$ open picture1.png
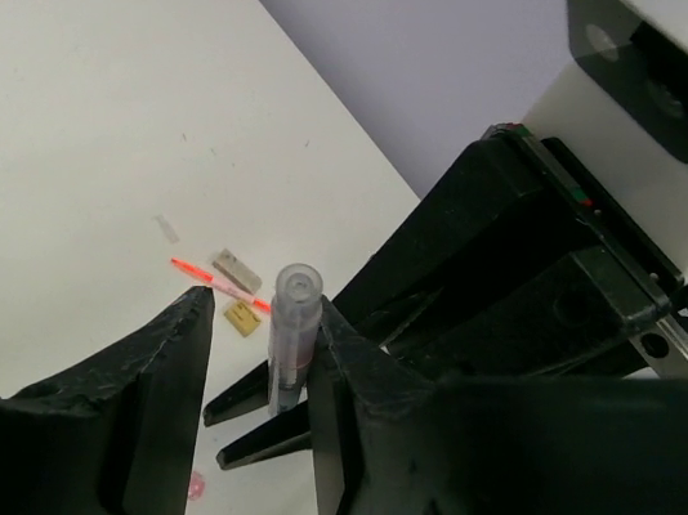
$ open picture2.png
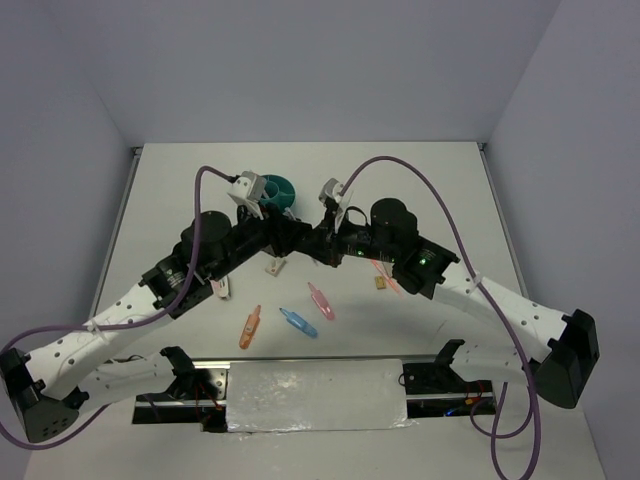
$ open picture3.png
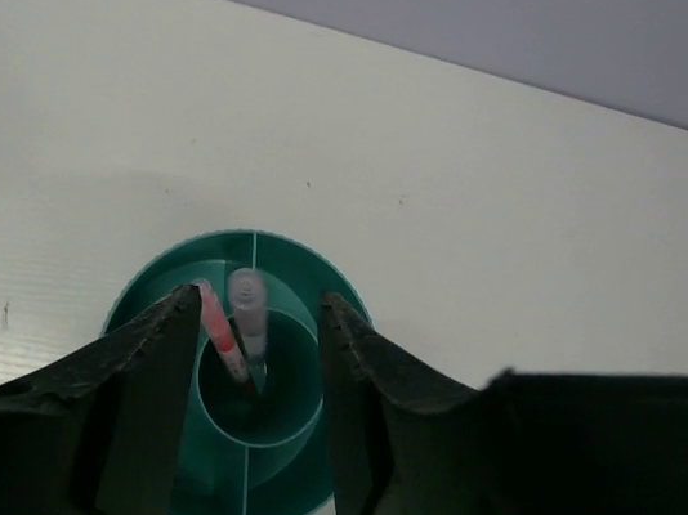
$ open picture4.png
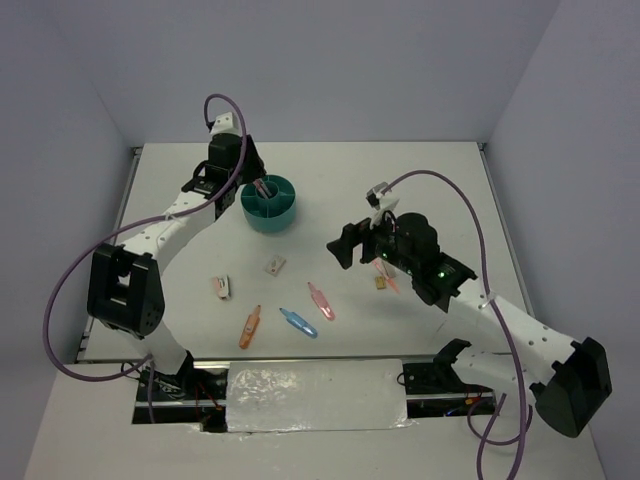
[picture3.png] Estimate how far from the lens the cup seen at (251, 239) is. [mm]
269
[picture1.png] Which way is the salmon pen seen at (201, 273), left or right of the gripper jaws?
left
